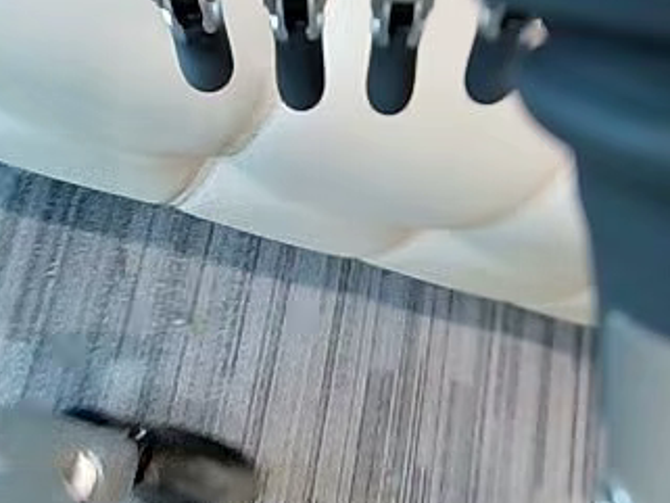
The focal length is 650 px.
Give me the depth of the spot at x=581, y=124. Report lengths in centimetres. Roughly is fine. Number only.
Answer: 6
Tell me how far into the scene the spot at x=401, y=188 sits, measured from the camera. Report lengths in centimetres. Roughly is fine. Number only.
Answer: 47
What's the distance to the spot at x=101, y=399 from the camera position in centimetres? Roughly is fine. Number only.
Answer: 64
